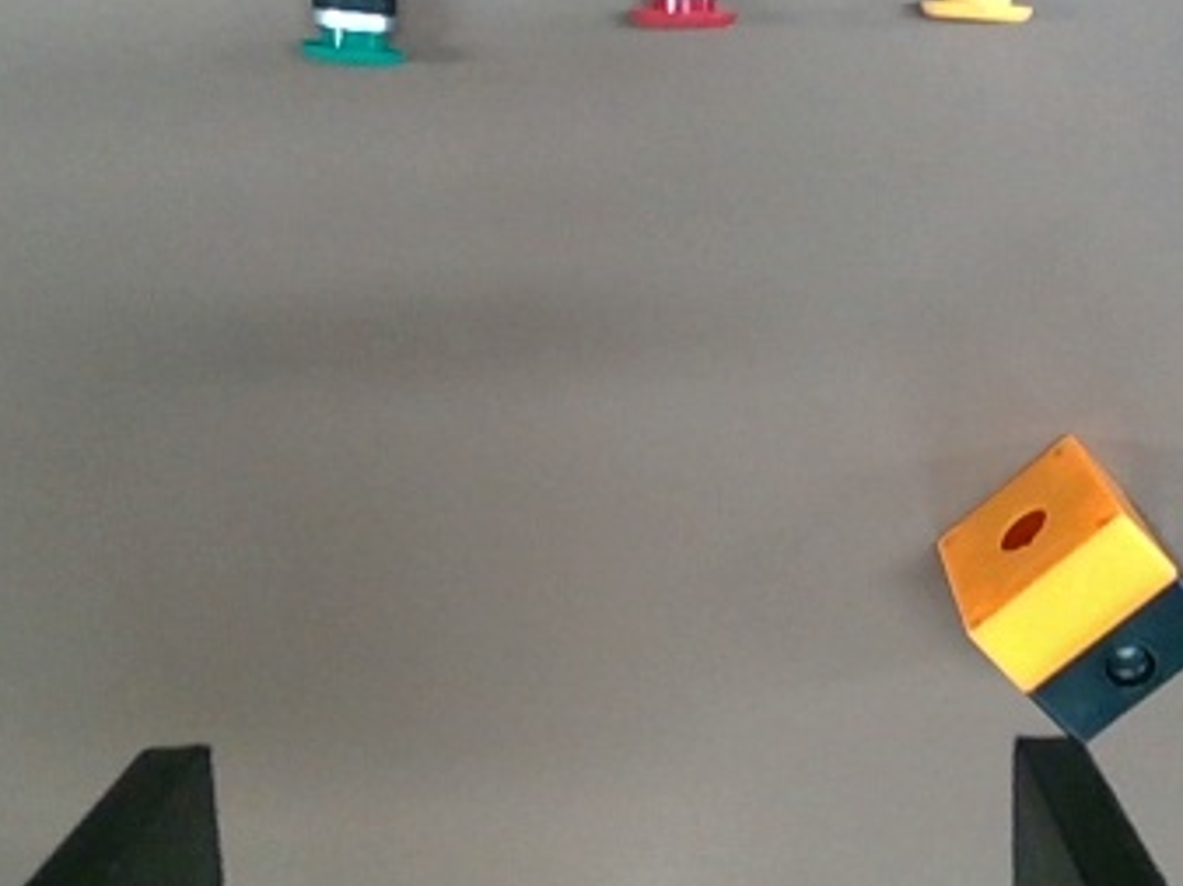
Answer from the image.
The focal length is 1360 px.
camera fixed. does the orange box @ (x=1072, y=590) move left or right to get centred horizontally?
left
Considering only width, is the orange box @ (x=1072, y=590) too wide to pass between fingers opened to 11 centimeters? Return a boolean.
false
